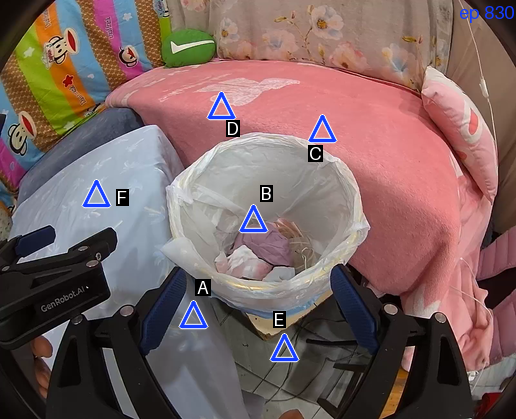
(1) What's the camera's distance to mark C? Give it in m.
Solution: 0.302 metres
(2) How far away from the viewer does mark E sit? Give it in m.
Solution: 0.722 metres
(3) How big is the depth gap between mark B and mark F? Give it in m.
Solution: 0.152 metres
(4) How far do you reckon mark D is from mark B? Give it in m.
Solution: 0.260 metres
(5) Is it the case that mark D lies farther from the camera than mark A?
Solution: Yes
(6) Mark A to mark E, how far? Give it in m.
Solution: 0.739 metres
